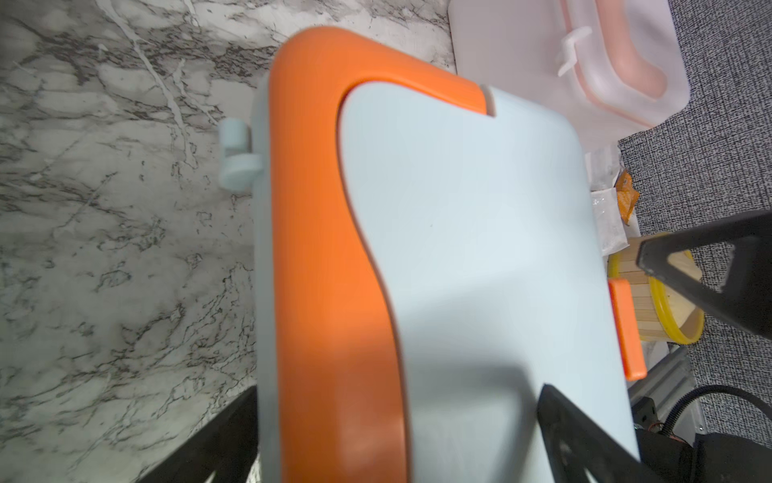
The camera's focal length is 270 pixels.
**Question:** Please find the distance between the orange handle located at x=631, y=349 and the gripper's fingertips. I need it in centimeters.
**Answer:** 11.6

